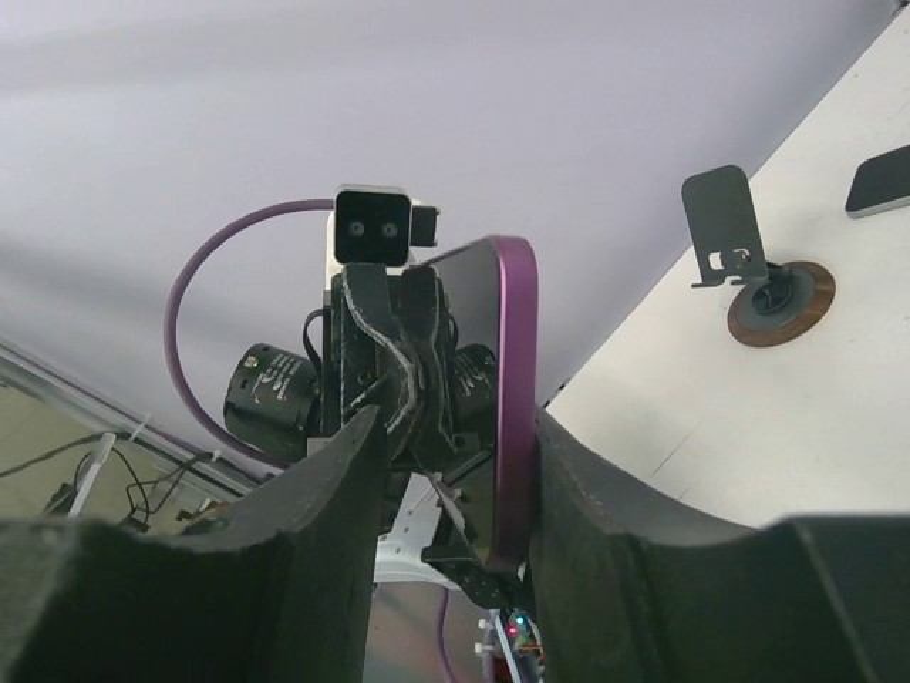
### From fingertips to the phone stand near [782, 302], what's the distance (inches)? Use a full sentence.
The gap between the jaw tips and the phone stand near [782, 302] is about 17.6 inches.

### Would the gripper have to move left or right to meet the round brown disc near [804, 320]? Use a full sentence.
From the hand's current position, the round brown disc near [804, 320] is to the right.

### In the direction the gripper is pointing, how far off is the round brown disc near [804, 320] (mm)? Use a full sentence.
In the gripper's forward direction, the gap from the tips to the round brown disc near [804, 320] measures 233 millimetres.

